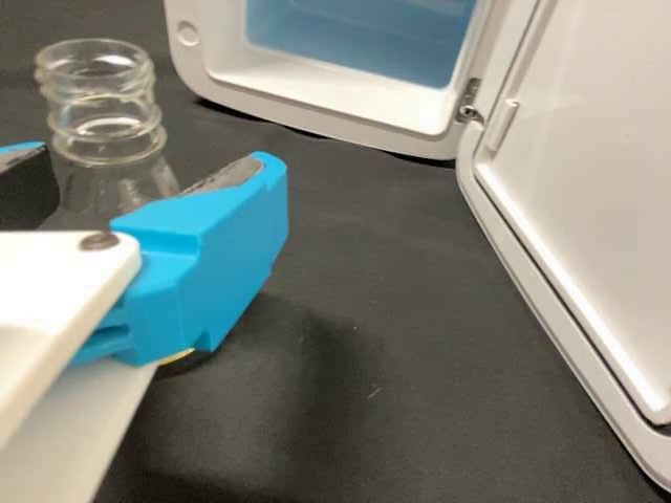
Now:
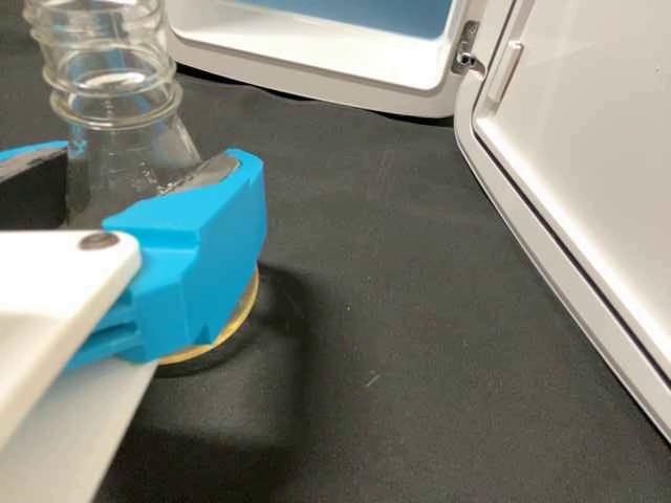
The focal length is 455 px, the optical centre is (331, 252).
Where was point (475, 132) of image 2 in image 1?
[475, 176]
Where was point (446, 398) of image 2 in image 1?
[440, 412]
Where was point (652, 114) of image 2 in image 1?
[628, 169]
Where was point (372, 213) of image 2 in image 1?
[379, 243]
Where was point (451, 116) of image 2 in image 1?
[453, 160]
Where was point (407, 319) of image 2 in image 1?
[408, 340]
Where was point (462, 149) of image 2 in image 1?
[463, 190]
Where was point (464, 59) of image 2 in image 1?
[467, 111]
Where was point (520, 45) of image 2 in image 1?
[516, 103]
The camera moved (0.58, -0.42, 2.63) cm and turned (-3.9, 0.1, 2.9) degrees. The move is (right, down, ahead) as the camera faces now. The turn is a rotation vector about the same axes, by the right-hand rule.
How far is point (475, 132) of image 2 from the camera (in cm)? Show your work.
In image 1: (475, 176)
Lens distortion: small
Without the rotation = (475, 176) rotated by (3.9, -0.1, -2.9) degrees = (471, 136)
Parallax in x = 471 − 475 = -4 px, too small to triangulate
Depth ≈ 30.5 cm
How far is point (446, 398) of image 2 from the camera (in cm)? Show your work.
In image 1: (440, 412)
Lens distortion: small
Without the rotation = (440, 412) rotated by (3.9, -0.1, -2.9) degrees = (444, 372)
Parallax in y = 372 − 398 = -26 px
Pixels from centre = 372 − 252 = 120 px
Depth = (focal length × move down − pixels from centre × move ahead) / parallax = (455 × (-0.42) − 120 × 2.63) / (-26) = (-191.1 − 315.6) / (-26) = -506.7 / (-26) = 19.5 cm
